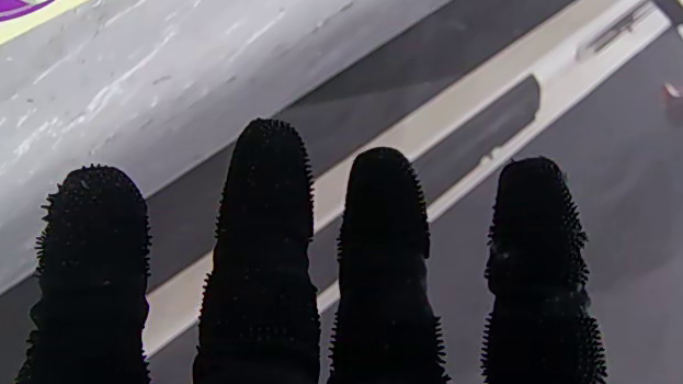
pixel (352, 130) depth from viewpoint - 576 millimeters.
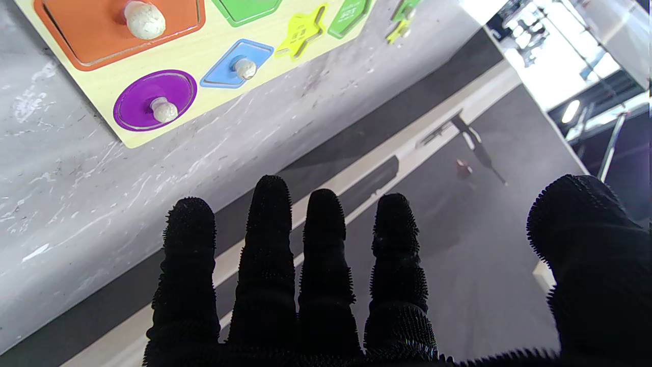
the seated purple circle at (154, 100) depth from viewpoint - 159 millimeters.
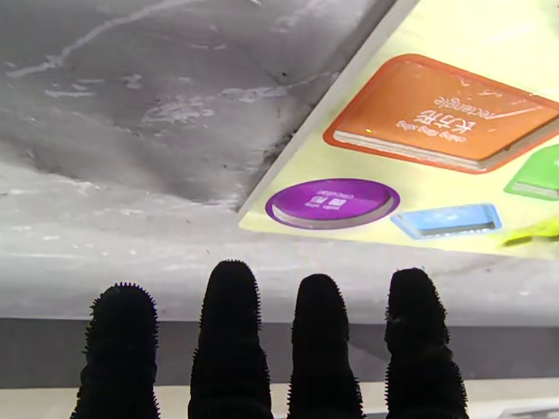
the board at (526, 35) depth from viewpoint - 76 millimeters.
